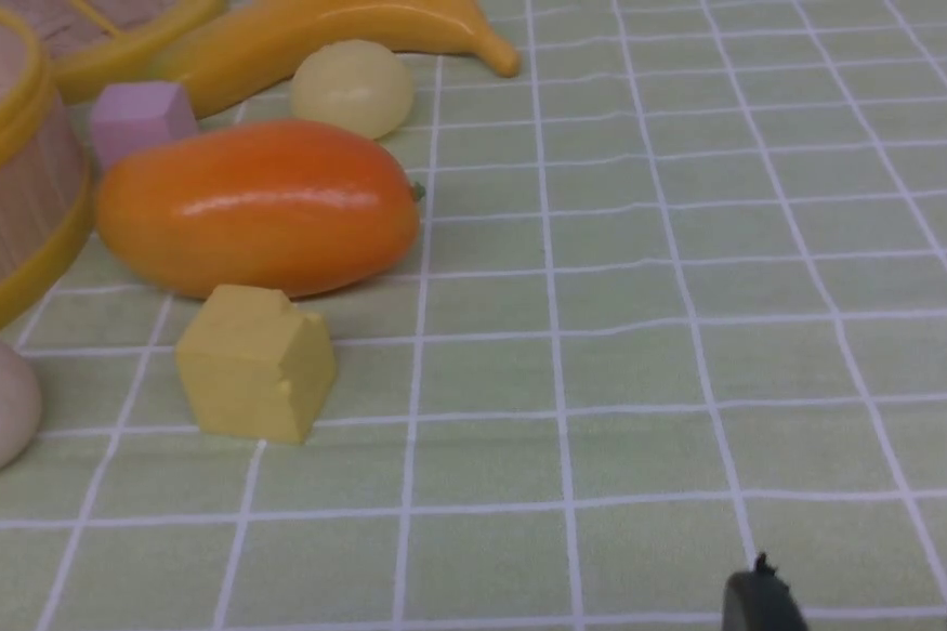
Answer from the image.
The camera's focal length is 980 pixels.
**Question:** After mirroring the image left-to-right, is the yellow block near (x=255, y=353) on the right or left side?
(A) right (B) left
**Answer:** A

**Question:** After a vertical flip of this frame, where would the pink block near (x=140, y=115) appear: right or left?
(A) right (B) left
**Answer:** B

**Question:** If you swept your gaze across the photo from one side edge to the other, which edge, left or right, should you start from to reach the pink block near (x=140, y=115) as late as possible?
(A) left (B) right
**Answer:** B

